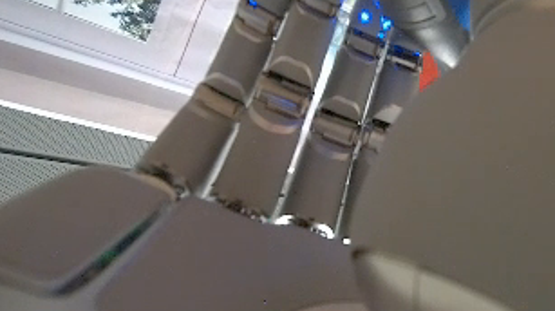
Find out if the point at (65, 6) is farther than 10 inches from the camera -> yes
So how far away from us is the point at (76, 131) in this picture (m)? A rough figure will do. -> 1.53 metres
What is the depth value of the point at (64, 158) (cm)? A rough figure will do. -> 149 centimetres
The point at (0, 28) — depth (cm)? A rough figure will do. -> 68 centimetres
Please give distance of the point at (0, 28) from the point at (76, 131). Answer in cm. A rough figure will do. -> 90 centimetres
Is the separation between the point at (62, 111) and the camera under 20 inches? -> no
